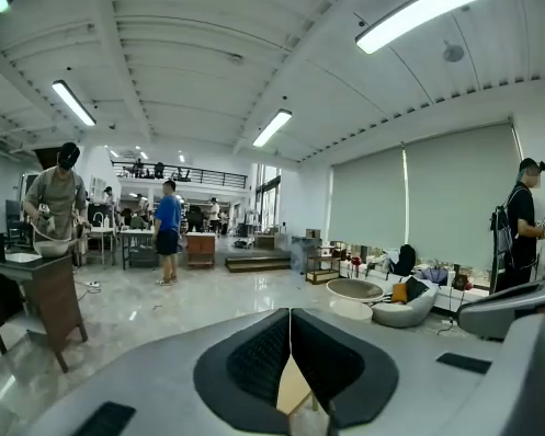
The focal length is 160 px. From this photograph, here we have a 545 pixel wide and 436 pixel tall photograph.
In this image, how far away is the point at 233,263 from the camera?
11.321 ft

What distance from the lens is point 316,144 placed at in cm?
332.1

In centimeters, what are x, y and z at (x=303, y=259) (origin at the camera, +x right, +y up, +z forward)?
(62.6, -84.6, 329.4)

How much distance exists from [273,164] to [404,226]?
3.172 meters

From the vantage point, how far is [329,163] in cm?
359.4

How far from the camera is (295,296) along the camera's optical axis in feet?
7.216

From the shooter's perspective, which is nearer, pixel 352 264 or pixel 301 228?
pixel 352 264

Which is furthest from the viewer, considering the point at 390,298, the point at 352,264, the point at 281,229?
the point at 281,229

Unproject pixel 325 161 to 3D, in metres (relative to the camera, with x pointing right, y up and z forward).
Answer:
(1.186, 1.308, 3.600)

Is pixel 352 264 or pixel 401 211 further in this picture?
pixel 352 264

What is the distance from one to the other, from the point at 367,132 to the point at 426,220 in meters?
1.755

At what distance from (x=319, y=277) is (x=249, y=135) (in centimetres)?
298.2

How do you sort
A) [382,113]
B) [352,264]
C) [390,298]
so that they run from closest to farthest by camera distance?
[390,298] < [382,113] < [352,264]

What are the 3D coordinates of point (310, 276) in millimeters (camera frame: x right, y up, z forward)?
(688, -1065, 2837)

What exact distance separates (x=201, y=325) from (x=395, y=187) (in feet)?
10.766

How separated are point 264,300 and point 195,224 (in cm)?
255.6

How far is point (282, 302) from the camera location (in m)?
1.996

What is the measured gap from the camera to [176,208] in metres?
2.428

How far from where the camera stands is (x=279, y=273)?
3302mm

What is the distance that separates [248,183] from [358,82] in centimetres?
469.2

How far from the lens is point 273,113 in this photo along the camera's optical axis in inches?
95.65

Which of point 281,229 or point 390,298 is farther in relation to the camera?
point 281,229

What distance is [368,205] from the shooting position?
2763 millimetres
